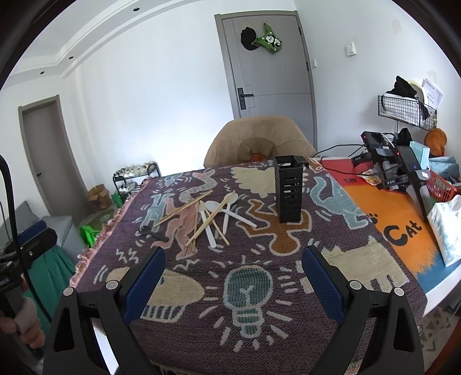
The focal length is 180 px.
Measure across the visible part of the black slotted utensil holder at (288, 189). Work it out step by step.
Actual size: about 14.4 cm
Edges: (291, 155), (293, 222)
Size in pixels = sqrt((293 - 291)^2 + (222 - 155)^2) = 67 px
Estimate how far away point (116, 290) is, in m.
0.062
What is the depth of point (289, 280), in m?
0.245
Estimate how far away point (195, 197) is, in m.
0.525
